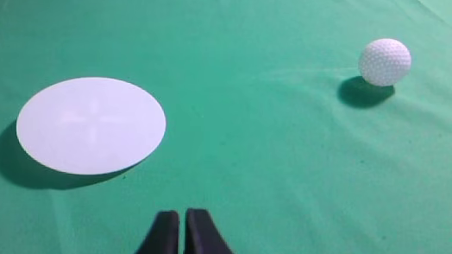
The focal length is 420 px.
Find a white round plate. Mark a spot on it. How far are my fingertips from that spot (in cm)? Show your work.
Where the fingertips would meet: pixel (183, 242), depth ≈ 12.0 cm
White round plate: pixel (84, 125), depth ≈ 34.6 cm
Forward = object depth − fingertip depth = 34.6 − 12.0 = 22.6 cm
Right of the fingertips ≈ -7.6 cm
Down from the fingertips ≈ -3.6 cm
Distance = √(forward² + right² + down²) = √(22.6² + (-7.6)² + (-3.6)²) = 24.1 cm
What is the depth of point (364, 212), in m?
0.273
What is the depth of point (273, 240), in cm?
26.1
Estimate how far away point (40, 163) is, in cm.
32.5
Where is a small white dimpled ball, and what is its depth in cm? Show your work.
Pixel: (386, 59)
Opposite edges: (385, 39), (385, 85)
Span in the image = 85 − 39 = 46 px
Real span ≈ 3.8 cm
Distance from the camera = focal length × real span / span in the image = 420 × 3.8 / 46 = 34.7 cm
